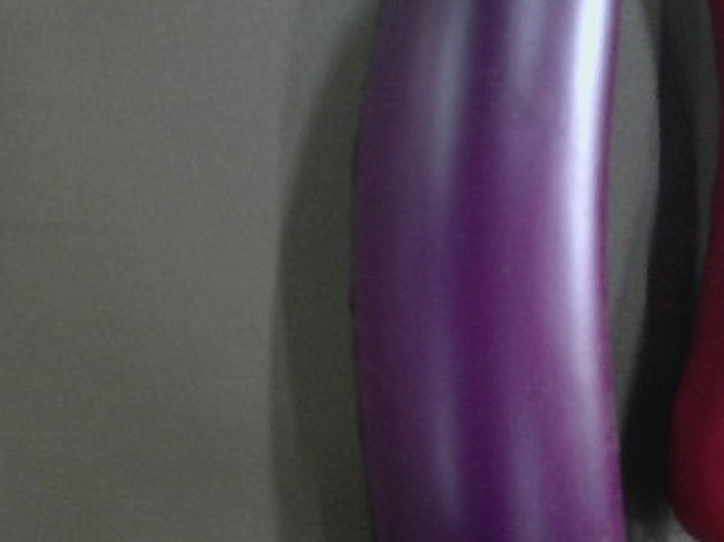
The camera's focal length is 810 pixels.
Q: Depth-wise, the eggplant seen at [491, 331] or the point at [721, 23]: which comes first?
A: the eggplant seen at [491, 331]
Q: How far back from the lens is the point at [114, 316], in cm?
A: about 15.2 centimetres
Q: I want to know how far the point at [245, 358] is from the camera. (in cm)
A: about 15.4 centimetres
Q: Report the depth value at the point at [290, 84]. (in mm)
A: about 161 millimetres
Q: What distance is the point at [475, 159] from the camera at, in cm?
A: about 12.7 centimetres
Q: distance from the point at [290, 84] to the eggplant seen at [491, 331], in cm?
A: about 6.8 centimetres
